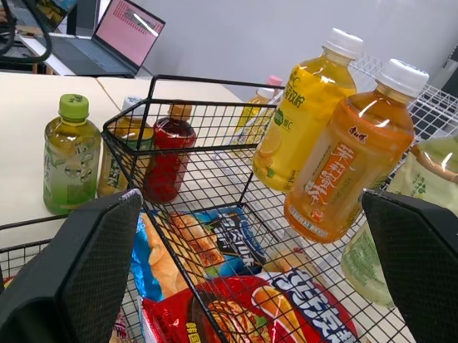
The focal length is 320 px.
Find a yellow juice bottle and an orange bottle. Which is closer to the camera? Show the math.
Yellow juice bottle: at (320, 82), depth ≈ 26.2 cm
Orange bottle: at (366, 138), depth ≈ 21.9 cm
Comparison: 21.9 < 26.2
Closer: orange bottle
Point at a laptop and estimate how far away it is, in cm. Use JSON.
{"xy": [128, 31], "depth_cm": 120.1}
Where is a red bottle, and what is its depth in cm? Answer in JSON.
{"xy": [174, 132], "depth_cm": 41.7}
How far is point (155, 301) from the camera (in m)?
0.283
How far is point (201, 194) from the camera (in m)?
0.515
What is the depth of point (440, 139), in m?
0.204
